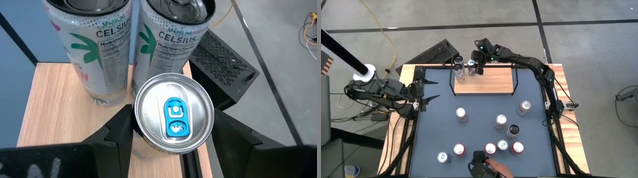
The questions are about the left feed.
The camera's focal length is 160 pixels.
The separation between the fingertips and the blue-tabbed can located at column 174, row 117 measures 10 millimeters.
